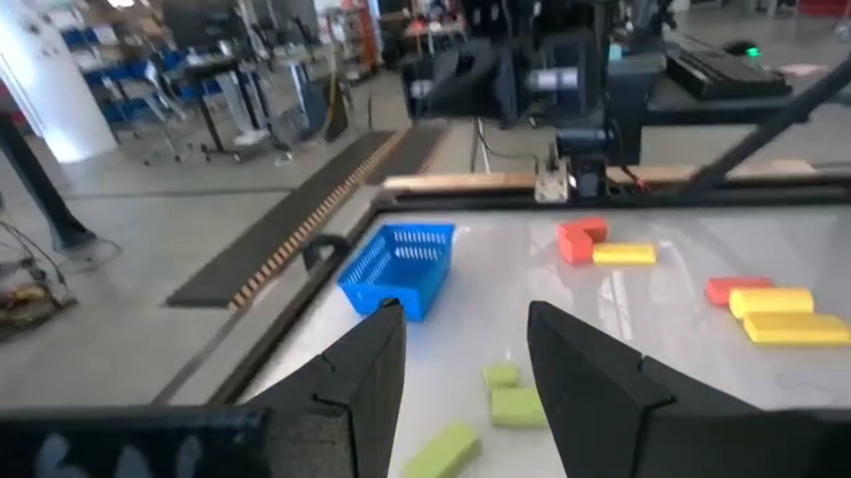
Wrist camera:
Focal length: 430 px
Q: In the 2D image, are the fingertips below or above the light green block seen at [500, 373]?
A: above
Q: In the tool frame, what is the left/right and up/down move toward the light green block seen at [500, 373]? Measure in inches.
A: 2.2 inches to the right; 7.9 inches down
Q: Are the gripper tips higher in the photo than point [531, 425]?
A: yes
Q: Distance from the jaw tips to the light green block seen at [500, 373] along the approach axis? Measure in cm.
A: 24.6 centimetres
